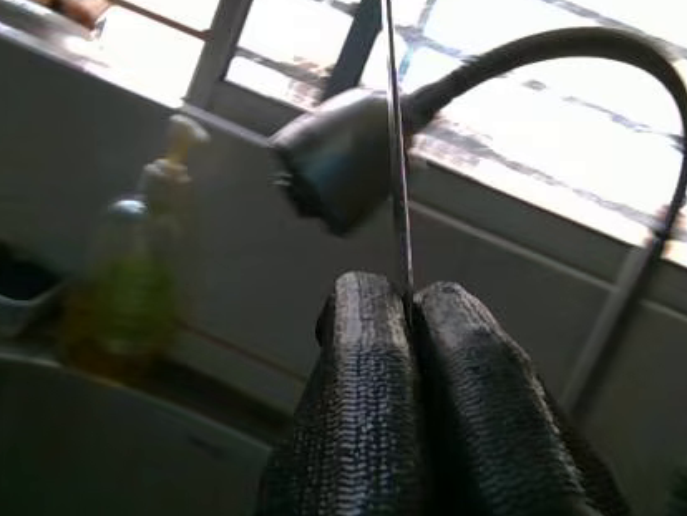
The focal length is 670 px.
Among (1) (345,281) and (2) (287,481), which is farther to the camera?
(1) (345,281)

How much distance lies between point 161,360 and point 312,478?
1.527 feet

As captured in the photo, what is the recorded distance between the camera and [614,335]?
466 millimetres

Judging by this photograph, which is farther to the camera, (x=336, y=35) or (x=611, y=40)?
(x=336, y=35)

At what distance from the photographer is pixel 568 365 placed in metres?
0.472

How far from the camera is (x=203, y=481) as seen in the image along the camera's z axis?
0.462 m

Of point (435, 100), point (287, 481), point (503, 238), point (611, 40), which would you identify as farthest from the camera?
point (503, 238)

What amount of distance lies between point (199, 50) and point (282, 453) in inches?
22.22

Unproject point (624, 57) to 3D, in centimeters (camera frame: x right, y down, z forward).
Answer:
(13.2, -9.4, 31.4)

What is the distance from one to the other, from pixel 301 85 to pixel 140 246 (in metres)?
0.219

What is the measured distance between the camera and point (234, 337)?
504 millimetres

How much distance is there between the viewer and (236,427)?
0.470m

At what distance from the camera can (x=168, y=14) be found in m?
0.590

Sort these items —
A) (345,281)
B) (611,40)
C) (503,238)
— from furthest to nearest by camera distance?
(503,238) → (611,40) → (345,281)

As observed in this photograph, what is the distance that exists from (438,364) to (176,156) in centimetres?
39.6

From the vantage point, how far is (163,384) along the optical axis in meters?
0.480

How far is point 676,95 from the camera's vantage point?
0.345m

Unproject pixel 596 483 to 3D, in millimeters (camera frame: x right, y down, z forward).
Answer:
(23, 20, 61)

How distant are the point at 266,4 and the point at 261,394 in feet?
1.055

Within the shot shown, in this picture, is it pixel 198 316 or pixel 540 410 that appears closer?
pixel 540 410

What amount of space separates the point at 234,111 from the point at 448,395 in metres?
0.529

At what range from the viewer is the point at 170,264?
1.460 feet

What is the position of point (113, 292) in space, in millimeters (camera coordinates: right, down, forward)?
(-149, 22, 438)
